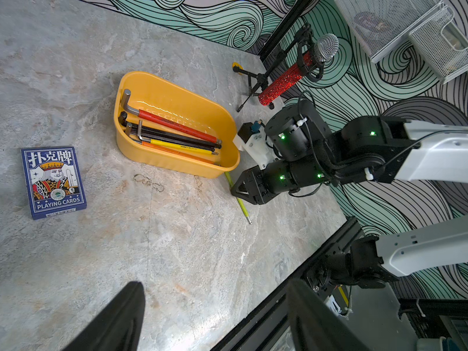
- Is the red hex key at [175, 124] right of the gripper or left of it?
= left
